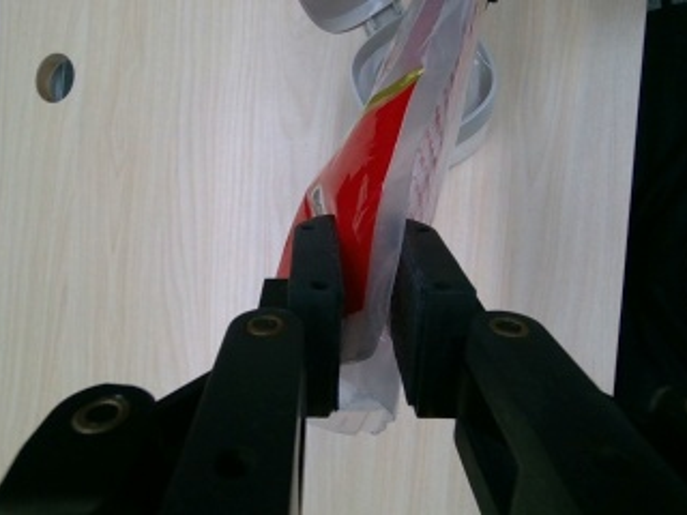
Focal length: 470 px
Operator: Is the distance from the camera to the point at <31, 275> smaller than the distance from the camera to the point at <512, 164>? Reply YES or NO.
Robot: NO
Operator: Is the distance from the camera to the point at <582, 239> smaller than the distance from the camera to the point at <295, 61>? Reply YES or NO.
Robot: YES
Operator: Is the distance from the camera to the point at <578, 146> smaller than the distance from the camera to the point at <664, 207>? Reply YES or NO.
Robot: YES
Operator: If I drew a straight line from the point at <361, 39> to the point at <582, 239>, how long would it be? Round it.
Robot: Around 23 centimeters, point to point.
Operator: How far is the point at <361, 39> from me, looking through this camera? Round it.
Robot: About 38 centimeters from the camera.
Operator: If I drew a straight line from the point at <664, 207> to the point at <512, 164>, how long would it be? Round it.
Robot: Close to 15 centimeters.
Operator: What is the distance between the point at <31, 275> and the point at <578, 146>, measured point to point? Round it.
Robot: I'd say 51 centimeters.
